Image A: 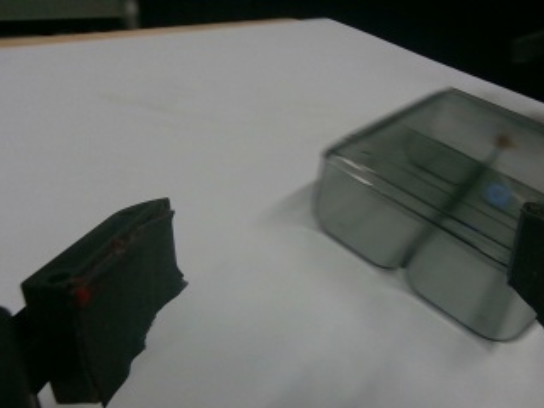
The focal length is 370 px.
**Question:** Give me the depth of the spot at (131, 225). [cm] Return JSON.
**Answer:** {"estimate_cm": 8.0}

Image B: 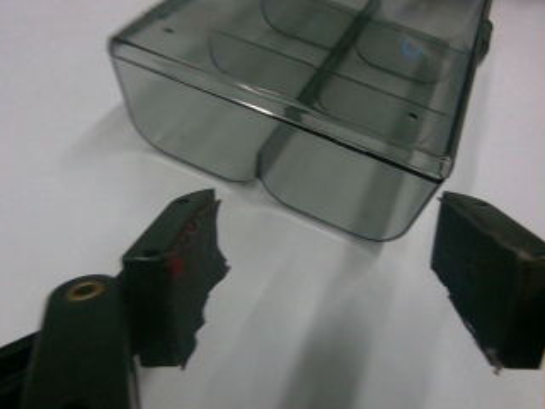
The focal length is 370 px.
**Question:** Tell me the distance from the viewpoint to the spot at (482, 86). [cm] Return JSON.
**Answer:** {"estimate_cm": 22.3}

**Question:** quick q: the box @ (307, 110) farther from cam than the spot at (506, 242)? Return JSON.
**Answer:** {"estimate": true}

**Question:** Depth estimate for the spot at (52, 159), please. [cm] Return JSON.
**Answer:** {"estimate_cm": 16.3}

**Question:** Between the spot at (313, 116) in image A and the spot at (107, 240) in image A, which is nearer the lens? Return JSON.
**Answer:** {"estimate": "spot at (107, 240) in image A"}

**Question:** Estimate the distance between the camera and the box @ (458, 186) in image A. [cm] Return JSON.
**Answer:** {"estimate_cm": 26.7}

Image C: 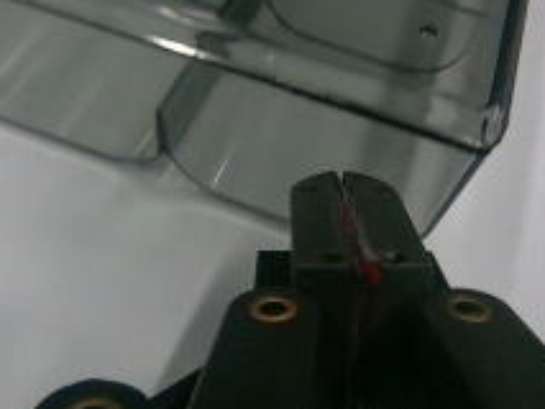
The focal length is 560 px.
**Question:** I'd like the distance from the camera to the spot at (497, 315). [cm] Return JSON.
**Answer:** {"estimate_cm": 6.8}

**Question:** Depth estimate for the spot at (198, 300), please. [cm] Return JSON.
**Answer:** {"estimate_cm": 12.2}

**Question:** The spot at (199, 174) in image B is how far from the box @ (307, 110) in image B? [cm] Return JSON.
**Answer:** {"estimate_cm": 6.3}

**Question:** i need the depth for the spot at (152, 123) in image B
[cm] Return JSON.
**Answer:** {"estimate_cm": 15.3}

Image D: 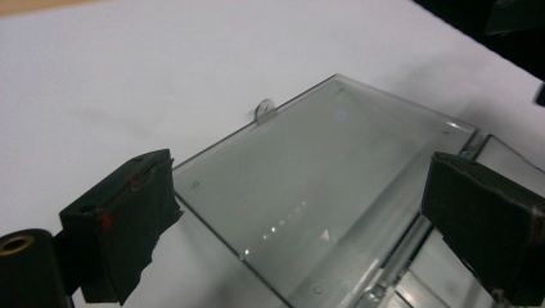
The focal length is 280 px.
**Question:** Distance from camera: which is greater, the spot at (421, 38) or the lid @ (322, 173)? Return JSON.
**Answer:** {"estimate": "spot at (421, 38)"}

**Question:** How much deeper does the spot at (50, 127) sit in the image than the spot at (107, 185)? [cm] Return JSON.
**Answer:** {"estimate_cm": 10.8}

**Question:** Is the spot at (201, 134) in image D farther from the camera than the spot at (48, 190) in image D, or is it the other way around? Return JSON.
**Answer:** {"estimate": "spot at (201, 134) in image D"}

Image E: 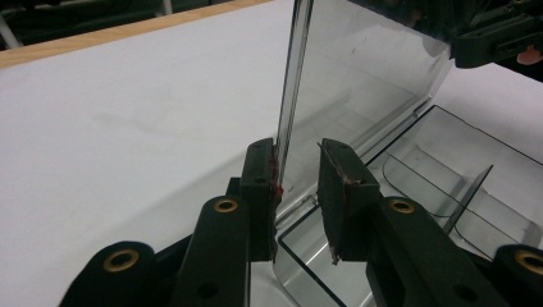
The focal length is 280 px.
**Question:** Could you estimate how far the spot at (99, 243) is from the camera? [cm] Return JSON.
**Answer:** {"estimate_cm": 16.8}

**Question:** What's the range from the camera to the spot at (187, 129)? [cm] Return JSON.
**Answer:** {"estimate_cm": 24.1}

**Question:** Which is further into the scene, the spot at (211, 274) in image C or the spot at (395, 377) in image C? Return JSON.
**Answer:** {"estimate": "spot at (211, 274) in image C"}

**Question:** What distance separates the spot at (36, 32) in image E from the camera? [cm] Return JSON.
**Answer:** {"estimate_cm": 146.0}

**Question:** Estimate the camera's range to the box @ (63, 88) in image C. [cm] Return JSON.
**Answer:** {"estimate_cm": 11.9}

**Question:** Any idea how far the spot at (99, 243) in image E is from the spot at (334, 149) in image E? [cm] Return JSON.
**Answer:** {"estimate_cm": 16.1}

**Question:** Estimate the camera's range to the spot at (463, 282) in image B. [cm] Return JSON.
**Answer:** {"estimate_cm": 8.5}

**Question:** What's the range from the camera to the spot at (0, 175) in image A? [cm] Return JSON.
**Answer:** {"estimate_cm": 22.0}

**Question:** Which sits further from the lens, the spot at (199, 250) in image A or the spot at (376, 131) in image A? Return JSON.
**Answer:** {"estimate": "spot at (376, 131) in image A"}

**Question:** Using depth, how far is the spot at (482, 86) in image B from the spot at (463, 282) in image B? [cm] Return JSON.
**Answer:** {"estimate_cm": 18.6}

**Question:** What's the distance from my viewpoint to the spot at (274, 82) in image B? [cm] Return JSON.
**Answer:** {"estimate_cm": 20.0}

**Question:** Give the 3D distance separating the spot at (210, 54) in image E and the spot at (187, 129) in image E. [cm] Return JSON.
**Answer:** {"estimate_cm": 13.1}

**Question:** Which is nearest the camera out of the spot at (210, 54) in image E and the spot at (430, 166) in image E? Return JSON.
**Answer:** {"estimate": "spot at (430, 166) in image E"}

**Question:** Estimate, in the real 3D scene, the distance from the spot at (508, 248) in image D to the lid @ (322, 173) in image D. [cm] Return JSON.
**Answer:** {"estimate_cm": 13.8}

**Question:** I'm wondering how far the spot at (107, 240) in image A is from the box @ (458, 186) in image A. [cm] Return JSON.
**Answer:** {"estimate_cm": 26.0}

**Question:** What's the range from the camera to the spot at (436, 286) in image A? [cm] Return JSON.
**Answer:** {"estimate_cm": 17.4}

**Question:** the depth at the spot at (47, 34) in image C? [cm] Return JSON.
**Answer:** {"estimate_cm": 10.5}

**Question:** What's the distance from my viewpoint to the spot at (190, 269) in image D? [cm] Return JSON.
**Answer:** {"estimate_cm": 14.6}

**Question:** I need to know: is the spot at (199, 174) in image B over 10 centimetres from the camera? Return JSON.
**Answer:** {"estimate": true}

